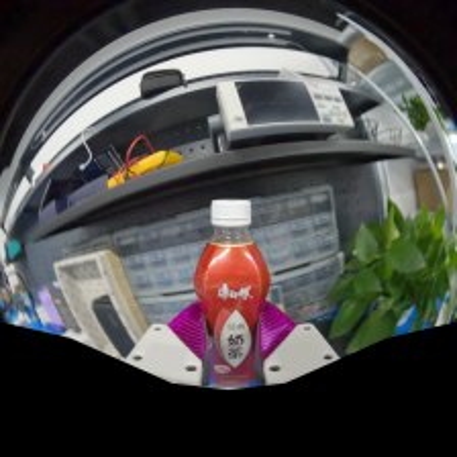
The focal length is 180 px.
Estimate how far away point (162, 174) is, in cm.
23.7
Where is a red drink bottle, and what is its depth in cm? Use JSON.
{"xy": [231, 276], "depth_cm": 9.6}
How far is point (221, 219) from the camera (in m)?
0.10
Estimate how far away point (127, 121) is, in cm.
34.5
